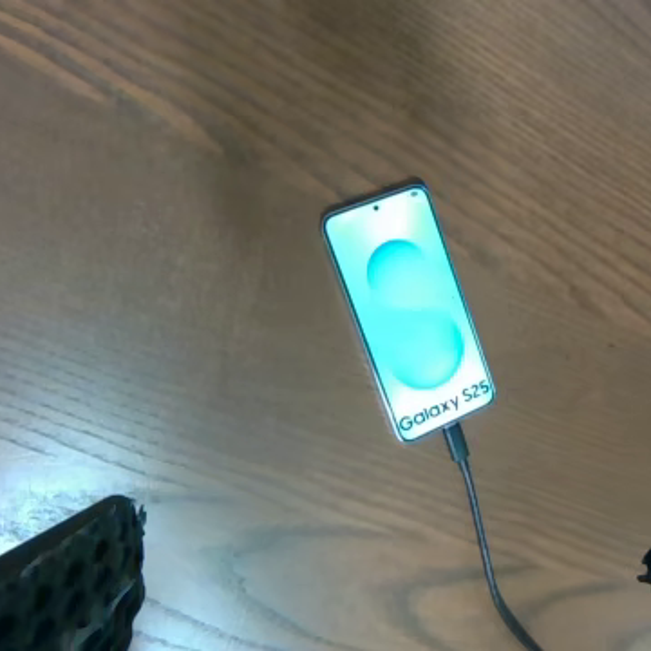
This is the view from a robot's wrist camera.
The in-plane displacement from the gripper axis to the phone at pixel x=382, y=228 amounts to 0.9 cm left and 2.9 cm down.
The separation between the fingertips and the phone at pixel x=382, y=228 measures 26.9 cm.
